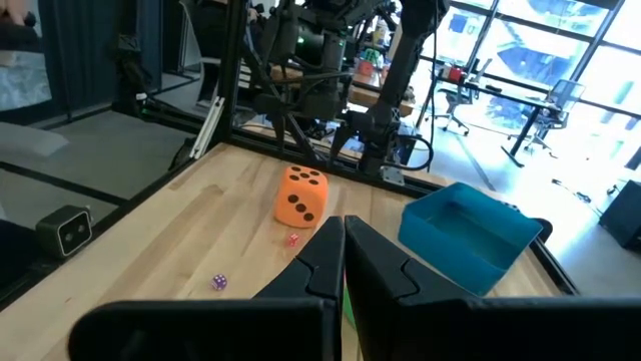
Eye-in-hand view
Question: From the fingertips, how far forward (along the gripper axis) is the die seen at (303,190)?
Answer: 0.387 m

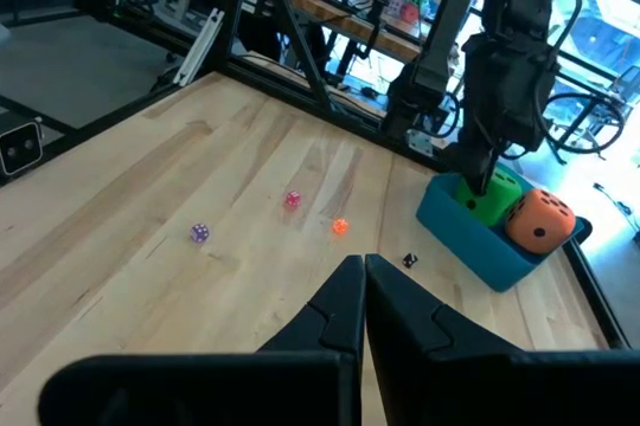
Question: From the fingertips, how far forward (along the gripper axis) is the blue tray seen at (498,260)?
Answer: 0.351 m

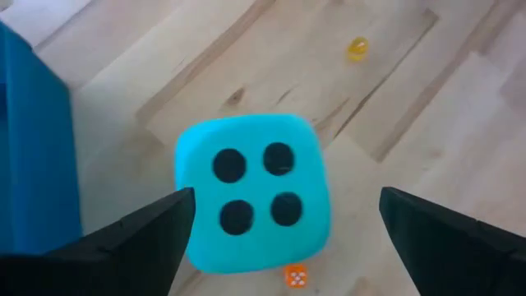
Question: From the fingertips, how far forward (along the gripper axis) is the orange-red die?
Answer: 0.058 m

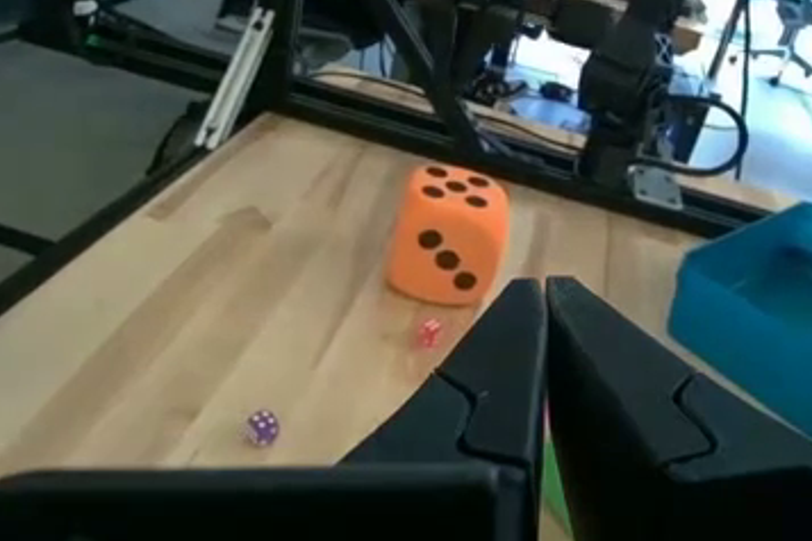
Question: From the fingertips, how far forward (along the gripper axis) is the die seen at (453,223)?
Answer: 0.387 m

